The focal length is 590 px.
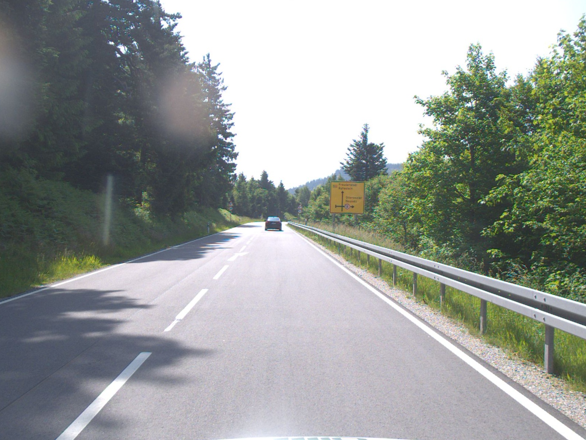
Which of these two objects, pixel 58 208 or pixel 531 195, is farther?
pixel 58 208

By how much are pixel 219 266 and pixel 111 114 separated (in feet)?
74.1

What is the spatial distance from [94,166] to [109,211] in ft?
24.7

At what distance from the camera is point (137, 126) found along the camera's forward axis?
37853 mm

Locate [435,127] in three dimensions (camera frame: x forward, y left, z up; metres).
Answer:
(28.36, -6.81, 4.19)

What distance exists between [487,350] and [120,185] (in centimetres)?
3162

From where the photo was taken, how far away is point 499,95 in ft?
85.6

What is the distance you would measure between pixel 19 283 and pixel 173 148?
3140cm

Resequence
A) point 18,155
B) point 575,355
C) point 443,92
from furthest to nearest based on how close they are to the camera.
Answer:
1. point 443,92
2. point 18,155
3. point 575,355

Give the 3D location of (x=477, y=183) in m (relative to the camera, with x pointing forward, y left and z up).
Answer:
(27.12, -8.41, 1.59)

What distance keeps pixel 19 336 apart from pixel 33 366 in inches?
74.3

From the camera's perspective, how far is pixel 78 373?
562 cm

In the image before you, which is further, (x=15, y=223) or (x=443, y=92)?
(x=443, y=92)

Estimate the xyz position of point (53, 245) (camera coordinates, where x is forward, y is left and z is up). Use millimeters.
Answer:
(19691, 7962, -810)

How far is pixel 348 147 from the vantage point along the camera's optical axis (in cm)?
7451

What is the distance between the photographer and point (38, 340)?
7.35 meters

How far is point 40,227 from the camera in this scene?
20342 mm

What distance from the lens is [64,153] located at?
29.5m

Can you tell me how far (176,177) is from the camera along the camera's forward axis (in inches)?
1755

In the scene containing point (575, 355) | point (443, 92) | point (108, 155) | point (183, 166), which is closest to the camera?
point (575, 355)

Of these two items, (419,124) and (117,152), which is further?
(117,152)

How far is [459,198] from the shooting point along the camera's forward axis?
2930cm

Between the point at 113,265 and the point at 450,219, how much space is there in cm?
1724
